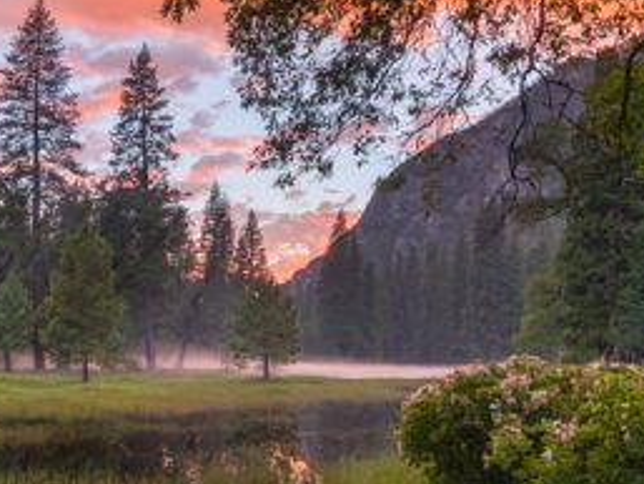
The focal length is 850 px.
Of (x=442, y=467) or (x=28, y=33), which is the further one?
(x=28, y=33)

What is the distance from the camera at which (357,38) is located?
8.91 metres

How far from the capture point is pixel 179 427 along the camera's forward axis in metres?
31.4

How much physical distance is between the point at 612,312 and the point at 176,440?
19.3 m

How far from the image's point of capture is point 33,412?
30874 millimetres

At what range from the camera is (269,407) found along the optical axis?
44838mm

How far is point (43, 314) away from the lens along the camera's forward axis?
162 feet

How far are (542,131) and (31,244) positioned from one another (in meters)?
48.5

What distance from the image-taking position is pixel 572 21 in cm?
1078

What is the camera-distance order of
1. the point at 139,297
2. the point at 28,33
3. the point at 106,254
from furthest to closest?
1. the point at 139,297
2. the point at 28,33
3. the point at 106,254

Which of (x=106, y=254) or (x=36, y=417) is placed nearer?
(x=36, y=417)

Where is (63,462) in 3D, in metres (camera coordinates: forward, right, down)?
(20.69, -6.20, 5.14)

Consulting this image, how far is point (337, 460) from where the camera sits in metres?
23.9

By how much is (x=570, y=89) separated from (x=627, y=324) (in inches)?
1168

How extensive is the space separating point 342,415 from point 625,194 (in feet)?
55.0

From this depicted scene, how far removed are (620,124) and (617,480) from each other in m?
5.32

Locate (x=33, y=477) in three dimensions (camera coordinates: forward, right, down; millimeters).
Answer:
(17571, -5877, 4673)

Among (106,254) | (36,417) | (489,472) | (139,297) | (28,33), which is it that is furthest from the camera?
(139,297)

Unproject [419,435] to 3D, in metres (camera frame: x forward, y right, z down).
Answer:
(11.32, 1.14, 2.32)

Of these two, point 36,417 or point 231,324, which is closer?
point 36,417

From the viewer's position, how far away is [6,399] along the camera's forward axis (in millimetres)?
34001

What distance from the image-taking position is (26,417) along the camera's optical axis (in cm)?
2947

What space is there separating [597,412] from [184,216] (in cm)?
5585
